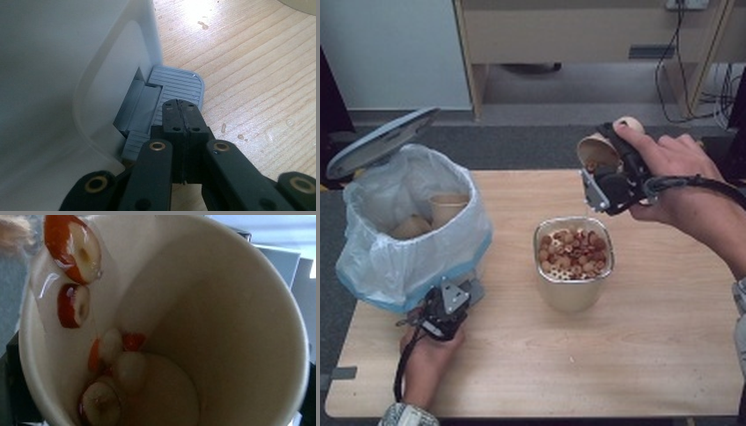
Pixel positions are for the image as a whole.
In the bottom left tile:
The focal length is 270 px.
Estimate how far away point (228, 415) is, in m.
0.092
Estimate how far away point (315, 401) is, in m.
0.065
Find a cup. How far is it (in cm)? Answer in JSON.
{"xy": [206, 303], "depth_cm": 11.4}
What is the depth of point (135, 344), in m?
0.148
